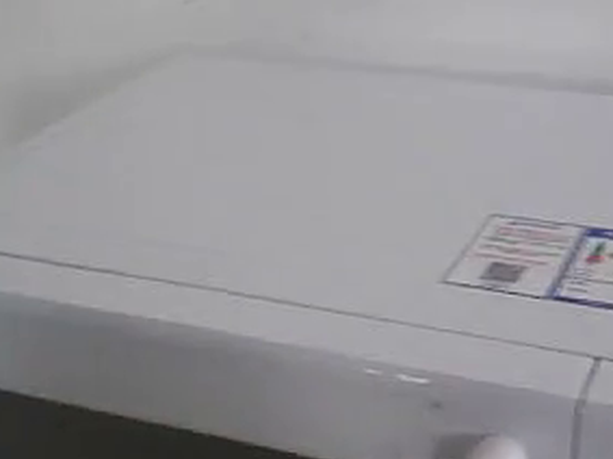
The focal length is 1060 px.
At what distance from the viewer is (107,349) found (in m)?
0.432

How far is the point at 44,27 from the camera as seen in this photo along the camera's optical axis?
0.779 meters

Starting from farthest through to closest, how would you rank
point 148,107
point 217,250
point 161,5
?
point 161,5 → point 148,107 → point 217,250

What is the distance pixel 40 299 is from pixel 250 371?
0.094 meters

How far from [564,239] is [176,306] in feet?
0.530

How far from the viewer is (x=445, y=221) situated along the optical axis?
18.34 inches

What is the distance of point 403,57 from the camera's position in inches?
26.04

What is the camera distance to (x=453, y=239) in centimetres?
45.1

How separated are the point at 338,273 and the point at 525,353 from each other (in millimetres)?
94

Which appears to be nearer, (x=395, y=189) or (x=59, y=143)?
(x=395, y=189)

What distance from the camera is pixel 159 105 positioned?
0.635m

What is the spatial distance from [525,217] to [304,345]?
0.131m

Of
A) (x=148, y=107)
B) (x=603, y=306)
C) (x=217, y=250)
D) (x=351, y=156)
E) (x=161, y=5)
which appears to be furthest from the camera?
(x=161, y=5)

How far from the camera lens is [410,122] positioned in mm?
577

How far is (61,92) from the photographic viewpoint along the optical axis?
0.801 m

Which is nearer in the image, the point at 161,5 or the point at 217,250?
the point at 217,250

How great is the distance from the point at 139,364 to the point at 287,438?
0.066 m

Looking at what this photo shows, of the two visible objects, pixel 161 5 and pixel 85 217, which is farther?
pixel 161 5

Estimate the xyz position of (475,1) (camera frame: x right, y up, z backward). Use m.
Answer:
(0.099, 0.134, -0.623)

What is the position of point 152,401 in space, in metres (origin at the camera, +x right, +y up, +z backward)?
(-0.061, -0.069, -0.436)

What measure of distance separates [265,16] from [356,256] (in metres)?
0.292

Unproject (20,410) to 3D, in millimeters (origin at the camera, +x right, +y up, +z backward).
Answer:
(-124, -80, -488)

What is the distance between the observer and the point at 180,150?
57.0 cm
